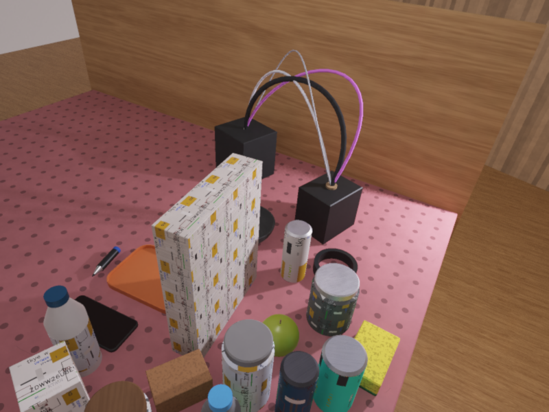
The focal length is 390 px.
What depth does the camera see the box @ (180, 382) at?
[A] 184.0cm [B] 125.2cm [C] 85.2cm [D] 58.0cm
[D]
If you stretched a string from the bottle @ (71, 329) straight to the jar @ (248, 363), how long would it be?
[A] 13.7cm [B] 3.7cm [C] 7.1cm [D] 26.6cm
[D]
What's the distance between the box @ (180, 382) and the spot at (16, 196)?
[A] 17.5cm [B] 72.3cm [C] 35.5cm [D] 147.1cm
[B]
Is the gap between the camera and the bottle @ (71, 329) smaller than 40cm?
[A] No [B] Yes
[A]
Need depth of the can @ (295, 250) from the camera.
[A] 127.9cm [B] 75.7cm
[B]
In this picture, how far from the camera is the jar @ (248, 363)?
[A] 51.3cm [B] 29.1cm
[A]
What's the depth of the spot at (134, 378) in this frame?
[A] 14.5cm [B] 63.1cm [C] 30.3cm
[B]
